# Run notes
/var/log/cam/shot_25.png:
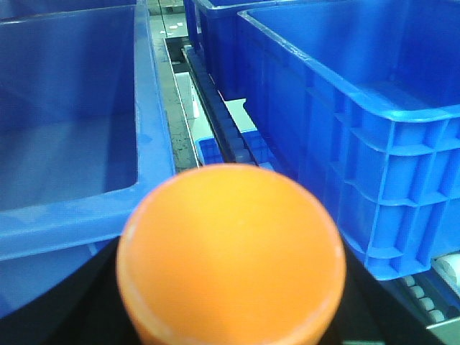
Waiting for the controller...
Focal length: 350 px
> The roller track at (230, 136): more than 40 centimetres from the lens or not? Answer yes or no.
Yes
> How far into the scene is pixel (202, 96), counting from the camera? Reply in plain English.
The camera's distance to pixel (202, 96) comes out to 70.2 centimetres.
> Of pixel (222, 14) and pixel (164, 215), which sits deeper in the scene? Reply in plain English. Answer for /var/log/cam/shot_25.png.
Of the two, pixel (222, 14) and pixel (164, 215), the farther is pixel (222, 14).
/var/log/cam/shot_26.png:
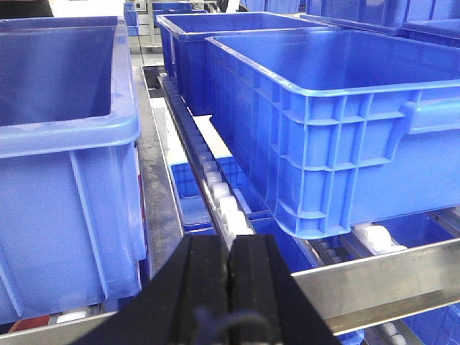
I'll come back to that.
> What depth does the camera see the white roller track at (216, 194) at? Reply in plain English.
The camera is separated from the white roller track at (216, 194) by 44.1 centimetres.
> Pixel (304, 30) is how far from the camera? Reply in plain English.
The distance from the camera to pixel (304, 30) is 70.3 centimetres.
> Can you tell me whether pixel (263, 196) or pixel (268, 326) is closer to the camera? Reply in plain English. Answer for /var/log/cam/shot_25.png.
Measured from the camera, the closer of pixel (263, 196) and pixel (268, 326) is pixel (268, 326).
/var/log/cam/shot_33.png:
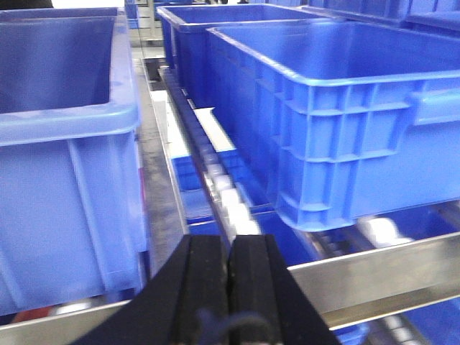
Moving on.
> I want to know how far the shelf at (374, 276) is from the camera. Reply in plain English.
The shelf at (374, 276) appears at a camera distance of 33.2 centimetres.
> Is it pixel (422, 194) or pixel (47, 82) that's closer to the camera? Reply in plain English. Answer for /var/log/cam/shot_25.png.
Depth-wise, of pixel (422, 194) and pixel (47, 82), the nearer is pixel (422, 194).
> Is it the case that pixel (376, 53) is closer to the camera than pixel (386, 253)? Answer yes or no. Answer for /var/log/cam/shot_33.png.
No
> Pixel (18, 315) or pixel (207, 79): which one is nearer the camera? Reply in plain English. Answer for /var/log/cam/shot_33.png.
Looking at pixel (18, 315) and pixel (207, 79), the camera sits closer to pixel (18, 315).
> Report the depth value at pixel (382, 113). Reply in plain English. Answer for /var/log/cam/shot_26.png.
In camera coordinates, pixel (382, 113) has a depth of 33.5 centimetres.
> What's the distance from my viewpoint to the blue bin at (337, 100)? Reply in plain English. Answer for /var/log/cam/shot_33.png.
From where the picture was taken, the blue bin at (337, 100) is about 31.9 centimetres away.
